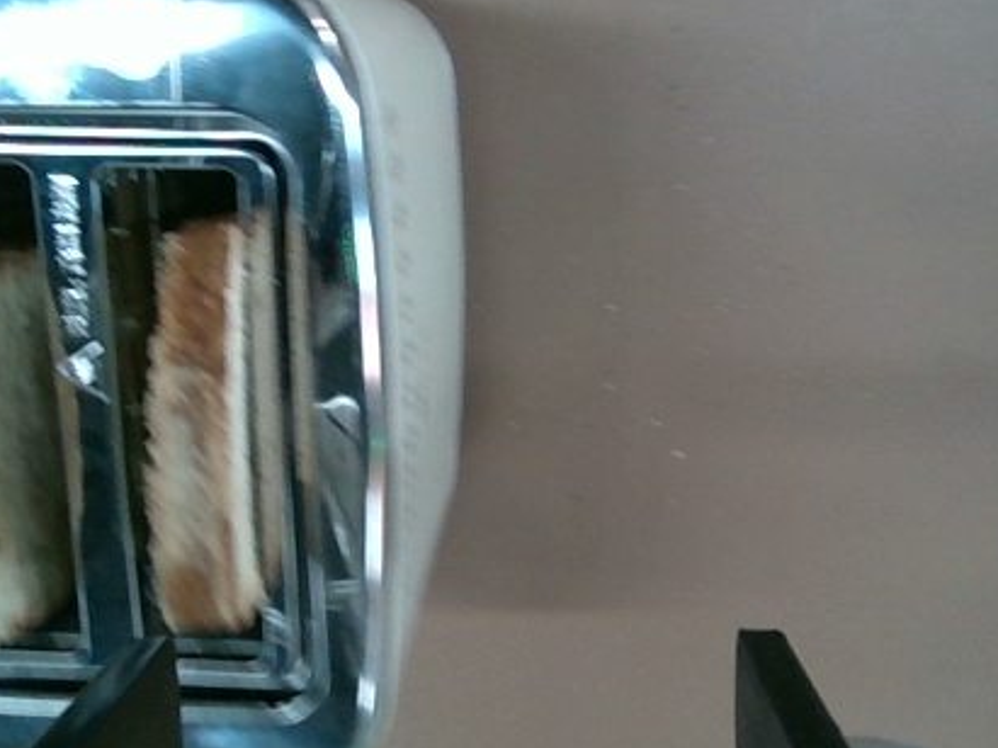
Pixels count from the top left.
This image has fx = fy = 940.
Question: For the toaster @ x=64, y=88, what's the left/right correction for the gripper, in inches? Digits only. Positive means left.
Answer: 3.8

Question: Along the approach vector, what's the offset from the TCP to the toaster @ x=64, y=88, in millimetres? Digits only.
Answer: 62

